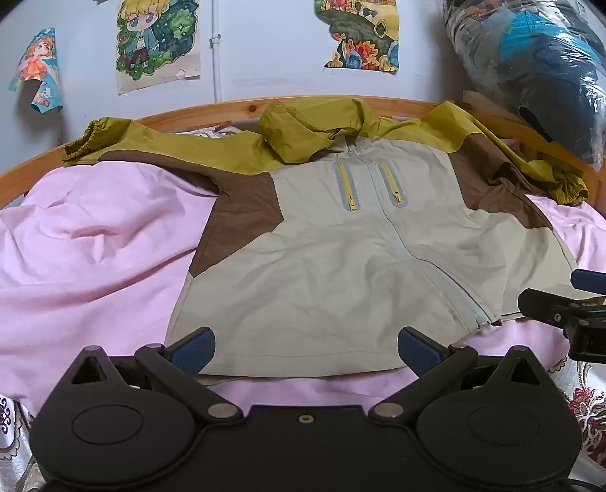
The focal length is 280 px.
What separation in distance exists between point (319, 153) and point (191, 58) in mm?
457

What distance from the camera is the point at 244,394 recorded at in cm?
19.3

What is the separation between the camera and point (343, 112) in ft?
1.913

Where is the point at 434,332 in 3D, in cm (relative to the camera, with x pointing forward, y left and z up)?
(21.8, -10.7, -6.0)

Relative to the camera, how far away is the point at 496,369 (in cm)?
6.8

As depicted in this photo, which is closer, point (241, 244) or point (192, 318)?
point (192, 318)

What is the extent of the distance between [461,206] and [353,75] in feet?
1.687

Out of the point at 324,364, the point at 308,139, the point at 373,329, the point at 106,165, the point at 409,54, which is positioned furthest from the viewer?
the point at 409,54

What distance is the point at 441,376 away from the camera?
0.072m

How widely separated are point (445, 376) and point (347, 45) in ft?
2.836

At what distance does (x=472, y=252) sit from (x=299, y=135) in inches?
16.44

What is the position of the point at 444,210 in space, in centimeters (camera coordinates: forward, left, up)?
(46.4, -24.7, 9.1)

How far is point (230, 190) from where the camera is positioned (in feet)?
1.530

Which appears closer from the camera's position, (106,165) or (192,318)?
(192,318)

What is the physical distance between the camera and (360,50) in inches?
25.48

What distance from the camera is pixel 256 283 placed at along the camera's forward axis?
0.303 meters

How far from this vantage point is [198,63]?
59.2 centimetres

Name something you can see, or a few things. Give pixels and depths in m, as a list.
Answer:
- wooden bed rail (234,108): 0.631 m
- pink sheet (94,245): 0.281 m
